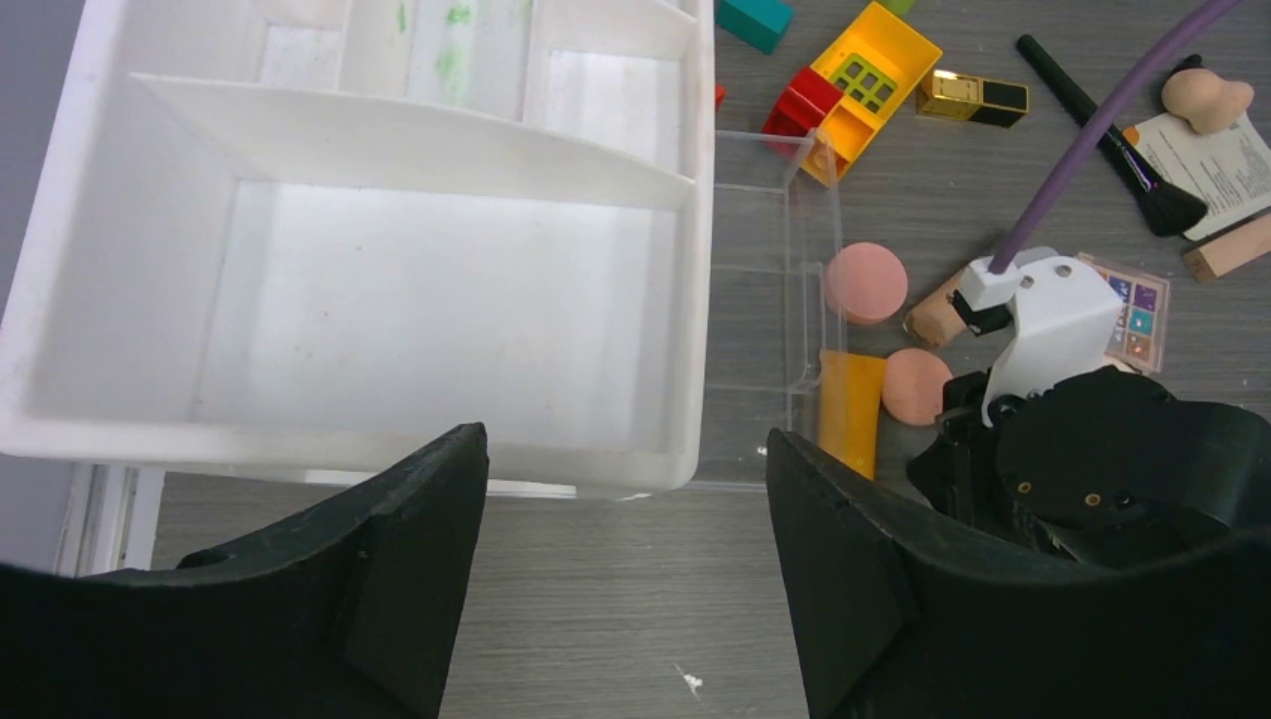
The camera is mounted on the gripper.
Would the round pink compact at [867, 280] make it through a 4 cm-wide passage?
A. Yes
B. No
B
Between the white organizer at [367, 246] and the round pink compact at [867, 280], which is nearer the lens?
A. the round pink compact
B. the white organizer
B
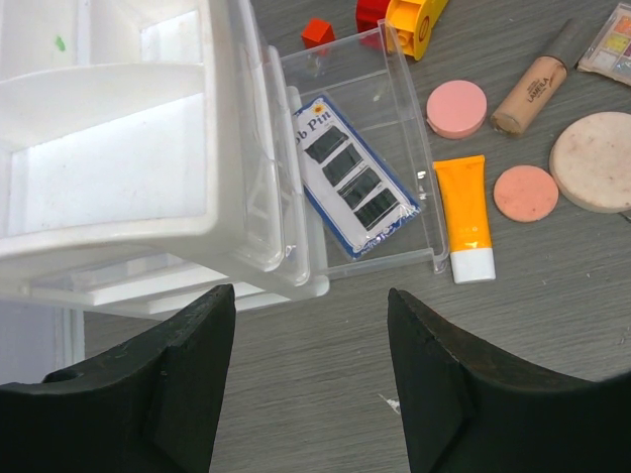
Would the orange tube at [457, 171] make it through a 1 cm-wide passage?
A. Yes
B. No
B
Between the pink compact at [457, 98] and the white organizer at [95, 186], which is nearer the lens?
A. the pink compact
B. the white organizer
B
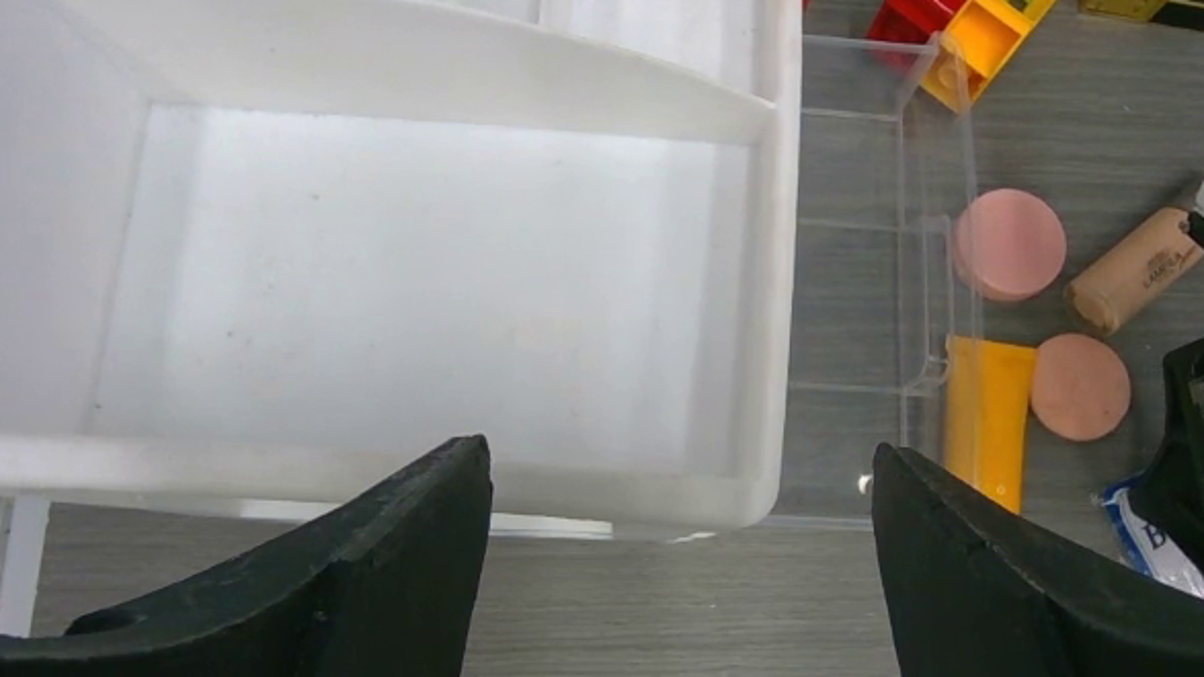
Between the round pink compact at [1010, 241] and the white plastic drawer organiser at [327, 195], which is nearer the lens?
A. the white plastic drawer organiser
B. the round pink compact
A
